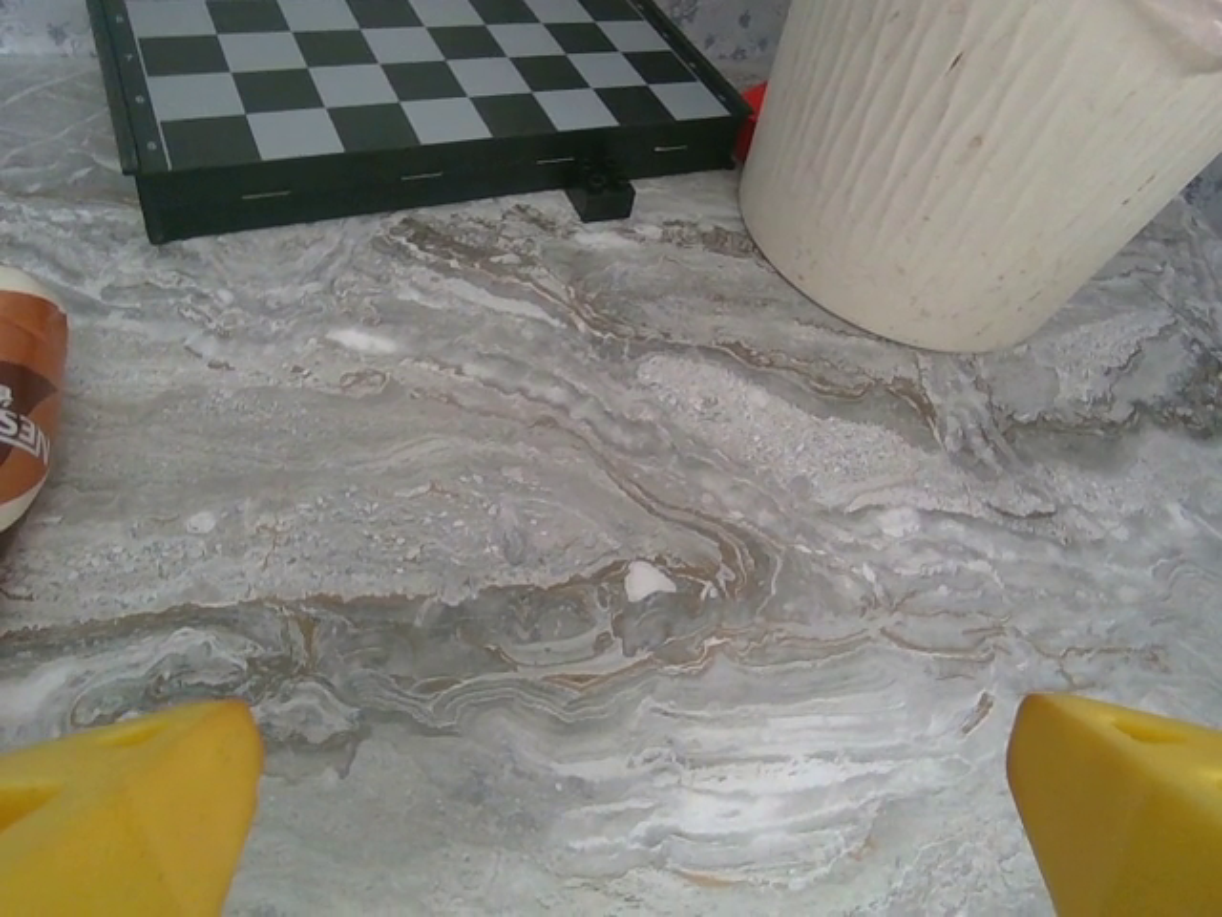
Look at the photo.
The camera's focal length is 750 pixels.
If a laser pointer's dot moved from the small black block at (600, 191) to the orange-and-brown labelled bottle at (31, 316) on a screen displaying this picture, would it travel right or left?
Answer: left
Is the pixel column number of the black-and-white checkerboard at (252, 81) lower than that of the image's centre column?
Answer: yes
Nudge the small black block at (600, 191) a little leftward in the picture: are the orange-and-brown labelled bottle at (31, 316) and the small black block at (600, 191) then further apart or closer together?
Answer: closer together
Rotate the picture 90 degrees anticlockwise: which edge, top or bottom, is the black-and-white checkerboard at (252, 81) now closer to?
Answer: bottom
